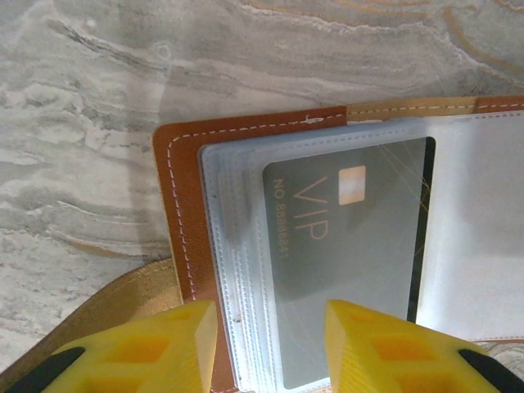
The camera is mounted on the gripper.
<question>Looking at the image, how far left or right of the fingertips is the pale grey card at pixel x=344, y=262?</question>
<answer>right 2.3 centimetres</answer>
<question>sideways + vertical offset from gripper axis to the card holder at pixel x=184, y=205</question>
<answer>left 2.4 centimetres, then up 3.1 centimetres</answer>
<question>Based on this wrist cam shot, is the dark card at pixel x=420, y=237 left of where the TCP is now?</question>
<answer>no</answer>
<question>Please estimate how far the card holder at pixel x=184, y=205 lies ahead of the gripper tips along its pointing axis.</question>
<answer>1.2 centimetres</answer>
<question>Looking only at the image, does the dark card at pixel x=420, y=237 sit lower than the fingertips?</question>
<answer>no</answer>
